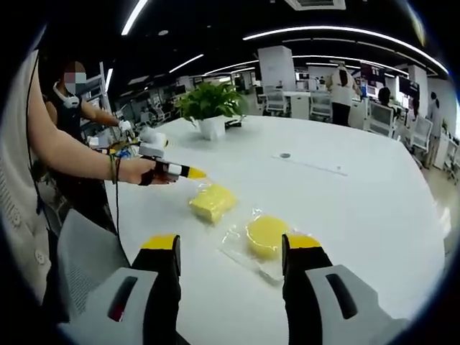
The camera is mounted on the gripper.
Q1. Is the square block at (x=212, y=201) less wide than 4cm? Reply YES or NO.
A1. NO

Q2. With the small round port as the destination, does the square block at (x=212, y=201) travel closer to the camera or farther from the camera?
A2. farther

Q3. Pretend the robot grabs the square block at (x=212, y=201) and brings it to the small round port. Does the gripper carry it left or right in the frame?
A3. right

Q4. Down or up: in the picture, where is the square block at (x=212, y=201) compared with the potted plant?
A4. down

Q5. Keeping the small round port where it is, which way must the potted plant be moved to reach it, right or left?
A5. right

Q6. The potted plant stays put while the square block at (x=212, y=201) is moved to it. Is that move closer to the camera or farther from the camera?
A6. farther

